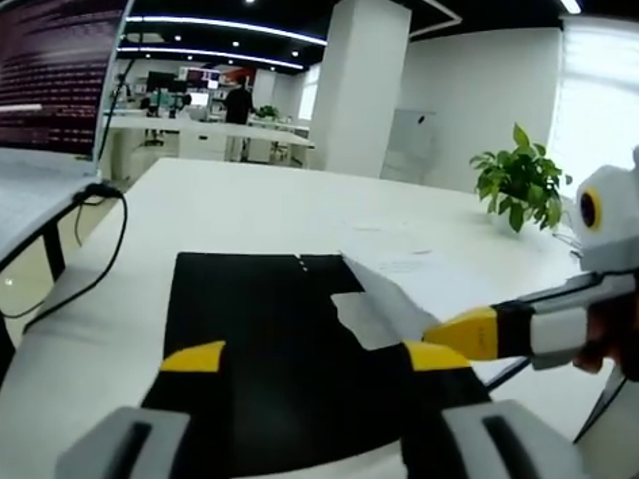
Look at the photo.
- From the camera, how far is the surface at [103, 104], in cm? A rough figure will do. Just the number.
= 20
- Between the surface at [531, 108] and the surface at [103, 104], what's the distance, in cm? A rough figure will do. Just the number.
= 309
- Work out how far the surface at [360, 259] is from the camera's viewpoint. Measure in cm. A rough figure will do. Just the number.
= 46
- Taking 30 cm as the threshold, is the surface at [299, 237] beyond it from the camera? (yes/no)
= yes
